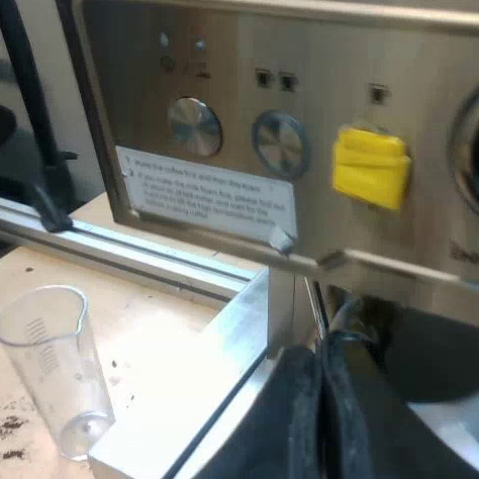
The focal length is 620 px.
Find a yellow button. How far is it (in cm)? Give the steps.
Position in the image: (371, 161)
Endpoints: (334, 161), (408, 175)
Size in pixels = √((408 − 334)² + (175 − 161)²) = 75 px
Real size ≈ 2.2 cm
Depth = focal length × real size ÷ size in pixels = 620 × 2.2 ÷ 75 = 18.2 cm
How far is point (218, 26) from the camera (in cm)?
17.3
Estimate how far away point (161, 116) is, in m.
0.199
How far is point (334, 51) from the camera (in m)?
0.164
